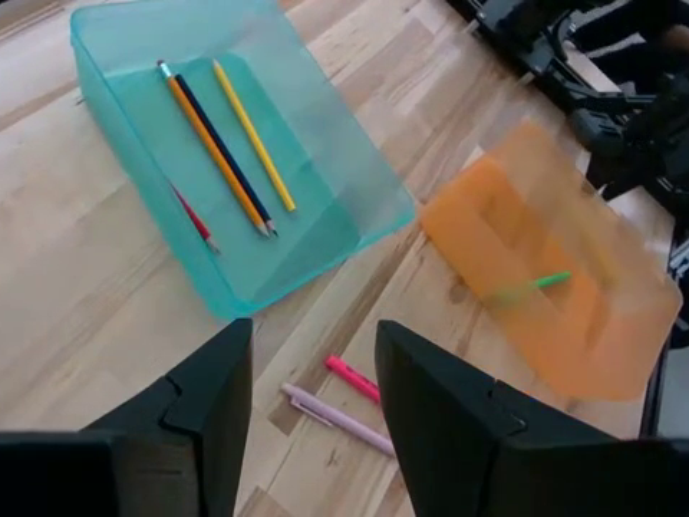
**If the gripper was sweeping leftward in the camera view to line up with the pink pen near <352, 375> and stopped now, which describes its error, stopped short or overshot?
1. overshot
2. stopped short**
1.

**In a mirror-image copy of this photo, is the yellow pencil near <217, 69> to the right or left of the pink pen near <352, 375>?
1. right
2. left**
1.

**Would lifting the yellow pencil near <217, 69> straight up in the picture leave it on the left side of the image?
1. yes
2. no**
1.

